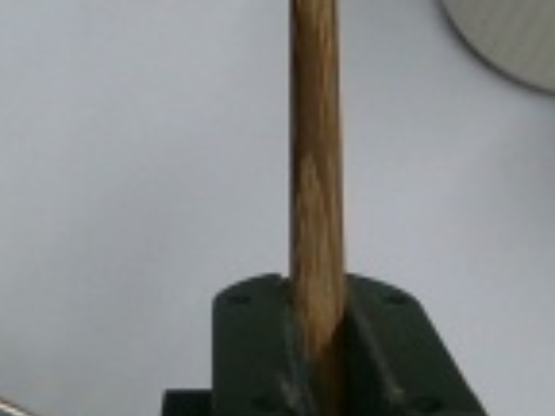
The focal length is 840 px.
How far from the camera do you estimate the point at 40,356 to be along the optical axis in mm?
211

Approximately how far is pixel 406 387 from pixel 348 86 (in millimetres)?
201

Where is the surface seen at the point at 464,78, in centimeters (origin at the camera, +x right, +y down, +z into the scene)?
(6.1, -4.1, 28.2)

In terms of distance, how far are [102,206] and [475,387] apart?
0.12 meters

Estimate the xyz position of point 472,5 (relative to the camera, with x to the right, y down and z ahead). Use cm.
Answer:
(6.1, -6.3, 27.4)

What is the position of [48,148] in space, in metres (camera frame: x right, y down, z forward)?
(-0.067, -0.017, 0.244)

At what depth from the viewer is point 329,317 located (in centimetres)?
9.6

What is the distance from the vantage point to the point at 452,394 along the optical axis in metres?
0.08

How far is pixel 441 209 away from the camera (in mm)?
254

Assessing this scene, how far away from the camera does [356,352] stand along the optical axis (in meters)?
0.09

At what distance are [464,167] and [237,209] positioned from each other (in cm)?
7.3

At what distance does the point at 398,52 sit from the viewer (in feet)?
0.93

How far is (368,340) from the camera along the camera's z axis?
0.293 feet

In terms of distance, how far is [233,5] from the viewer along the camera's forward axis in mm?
284

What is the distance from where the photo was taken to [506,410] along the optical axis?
8.78 inches

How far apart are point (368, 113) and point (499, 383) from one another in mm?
93
